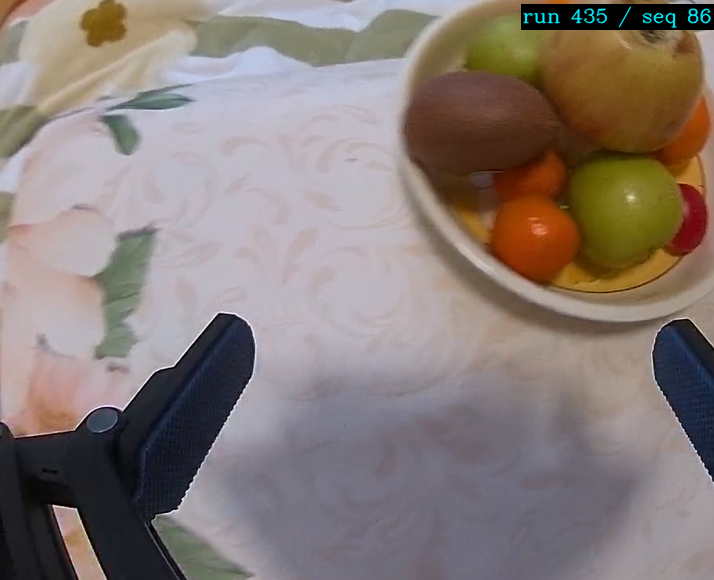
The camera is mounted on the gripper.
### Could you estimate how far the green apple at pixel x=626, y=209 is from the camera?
About 17 centimetres

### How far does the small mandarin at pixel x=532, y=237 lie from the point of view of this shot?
About 18 centimetres

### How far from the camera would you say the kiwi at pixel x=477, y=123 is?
About 17 centimetres

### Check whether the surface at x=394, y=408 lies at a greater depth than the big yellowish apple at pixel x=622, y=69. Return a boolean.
True

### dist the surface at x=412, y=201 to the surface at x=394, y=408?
About 10 centimetres

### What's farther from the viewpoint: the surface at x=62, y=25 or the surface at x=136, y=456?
The surface at x=62, y=25

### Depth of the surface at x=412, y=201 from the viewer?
About 23 centimetres

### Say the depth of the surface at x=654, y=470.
About 19 centimetres

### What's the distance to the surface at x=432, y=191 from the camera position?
About 19 centimetres

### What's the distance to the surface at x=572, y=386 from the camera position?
About 20 centimetres

